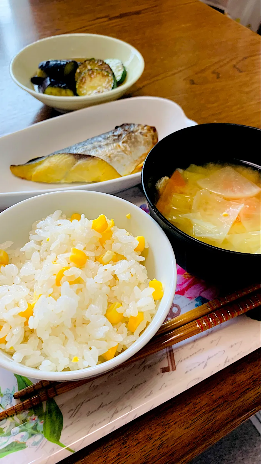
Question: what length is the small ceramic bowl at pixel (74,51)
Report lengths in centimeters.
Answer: Around 15.0 cm long.

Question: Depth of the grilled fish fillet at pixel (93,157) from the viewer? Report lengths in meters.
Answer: I'd say 0.362 m.

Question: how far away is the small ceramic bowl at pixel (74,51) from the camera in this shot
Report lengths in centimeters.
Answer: I'd say 47.9 cm.

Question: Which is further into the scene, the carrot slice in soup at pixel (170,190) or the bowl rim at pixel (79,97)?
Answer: The bowl rim is further.

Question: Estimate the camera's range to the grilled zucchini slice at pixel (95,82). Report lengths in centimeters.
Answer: Looks like 42.6 cm.

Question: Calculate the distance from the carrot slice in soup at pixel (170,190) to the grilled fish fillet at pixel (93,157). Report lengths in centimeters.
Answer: 8.8 cm

